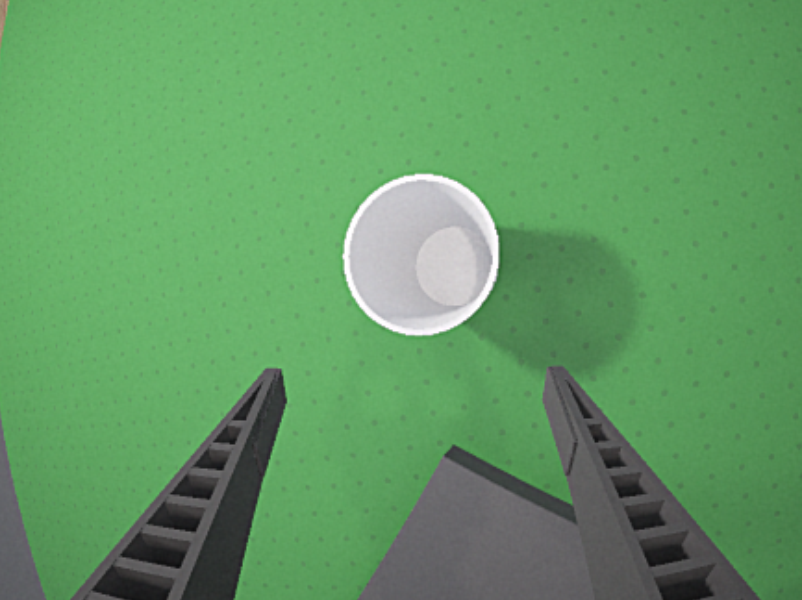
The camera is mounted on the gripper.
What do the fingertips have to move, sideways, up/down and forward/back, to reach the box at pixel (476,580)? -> Right by 48 millimeters, down by 262 millimeters and forward by 101 millimeters
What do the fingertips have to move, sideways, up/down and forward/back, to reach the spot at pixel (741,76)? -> Right by 251 millimeters, up by 66 millimeters and forward by 257 millimeters
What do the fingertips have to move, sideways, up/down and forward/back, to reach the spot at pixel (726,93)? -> Right by 236 millimeters, up by 53 millimeters and forward by 254 millimeters
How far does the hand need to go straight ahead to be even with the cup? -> 257 millimeters
